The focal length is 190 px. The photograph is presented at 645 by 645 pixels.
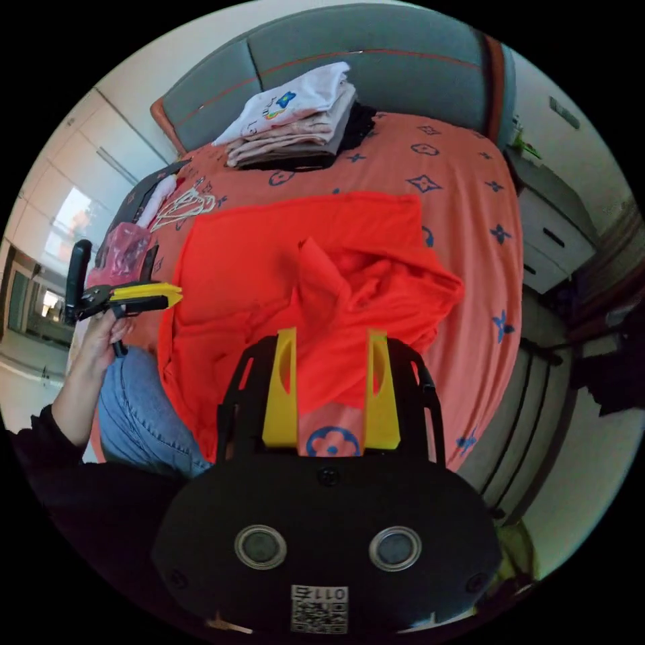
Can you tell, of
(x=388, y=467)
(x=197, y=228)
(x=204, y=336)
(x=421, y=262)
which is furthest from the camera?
(x=197, y=228)

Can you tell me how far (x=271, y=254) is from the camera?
293mm

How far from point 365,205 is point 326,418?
32.9 cm

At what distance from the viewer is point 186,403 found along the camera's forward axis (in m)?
0.247

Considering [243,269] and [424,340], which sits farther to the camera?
[243,269]

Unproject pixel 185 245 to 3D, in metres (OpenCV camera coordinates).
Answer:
(-0.341, -0.204, 0.361)

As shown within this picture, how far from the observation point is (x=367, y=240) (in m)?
0.257

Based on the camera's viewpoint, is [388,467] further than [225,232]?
No

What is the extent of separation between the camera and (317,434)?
215 millimetres

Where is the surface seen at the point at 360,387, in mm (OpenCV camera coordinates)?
(42, 67, 210)

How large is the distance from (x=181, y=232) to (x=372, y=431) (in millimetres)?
629

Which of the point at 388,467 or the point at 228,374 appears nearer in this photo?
the point at 388,467

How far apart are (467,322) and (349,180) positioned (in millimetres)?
332

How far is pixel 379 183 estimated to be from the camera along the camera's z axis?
0.933ft

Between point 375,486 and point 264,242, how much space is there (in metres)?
0.351

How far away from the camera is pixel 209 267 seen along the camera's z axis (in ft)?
1.065

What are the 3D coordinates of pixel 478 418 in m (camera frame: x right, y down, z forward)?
(0.193, 0.112, 0.173)

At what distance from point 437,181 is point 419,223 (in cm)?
13.9

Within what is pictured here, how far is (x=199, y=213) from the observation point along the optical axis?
0.402 metres

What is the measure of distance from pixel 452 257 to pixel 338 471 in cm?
28.6

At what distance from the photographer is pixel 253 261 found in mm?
298

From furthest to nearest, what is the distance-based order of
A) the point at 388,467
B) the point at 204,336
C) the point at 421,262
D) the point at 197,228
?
1. the point at 197,228
2. the point at 204,336
3. the point at 421,262
4. the point at 388,467

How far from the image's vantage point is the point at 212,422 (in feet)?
0.768
